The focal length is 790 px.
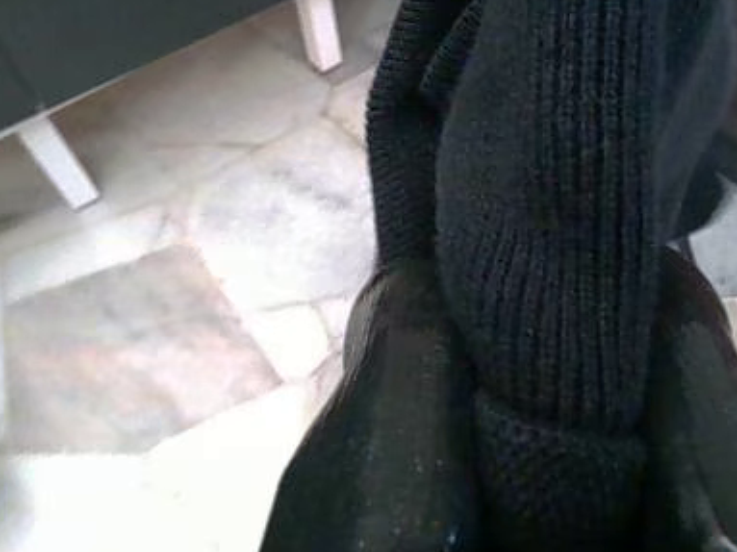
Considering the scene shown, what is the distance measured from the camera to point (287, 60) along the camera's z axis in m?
1.19

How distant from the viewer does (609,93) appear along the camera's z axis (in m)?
0.06

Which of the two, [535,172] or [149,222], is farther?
[149,222]

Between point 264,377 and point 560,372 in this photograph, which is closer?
point 560,372

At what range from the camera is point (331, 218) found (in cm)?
101.7

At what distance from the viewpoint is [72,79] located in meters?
0.85

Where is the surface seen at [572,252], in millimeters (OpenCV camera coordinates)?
(16, -2, 61)

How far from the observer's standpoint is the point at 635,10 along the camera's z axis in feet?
0.19

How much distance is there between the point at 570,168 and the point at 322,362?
2.810 feet

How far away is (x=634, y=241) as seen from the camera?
0.198 feet

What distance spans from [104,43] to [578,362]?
86.3 centimetres

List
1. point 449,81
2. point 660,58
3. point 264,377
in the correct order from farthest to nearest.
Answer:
point 264,377 → point 449,81 → point 660,58

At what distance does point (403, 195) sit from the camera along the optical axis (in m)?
0.10

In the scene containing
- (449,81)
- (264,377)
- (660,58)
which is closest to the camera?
(660,58)

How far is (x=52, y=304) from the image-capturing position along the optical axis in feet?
3.26

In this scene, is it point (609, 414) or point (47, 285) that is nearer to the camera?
point (609, 414)

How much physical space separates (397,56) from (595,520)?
0.07 m

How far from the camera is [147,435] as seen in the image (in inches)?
34.90

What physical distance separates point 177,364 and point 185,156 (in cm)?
32.1

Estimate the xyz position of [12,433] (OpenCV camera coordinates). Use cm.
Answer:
(-38.4, 17.1, 90.8)

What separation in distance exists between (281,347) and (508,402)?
87.1 cm

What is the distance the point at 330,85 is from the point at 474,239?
112.0 cm

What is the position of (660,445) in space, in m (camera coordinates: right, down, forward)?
(0.023, 0.013, 0.059)
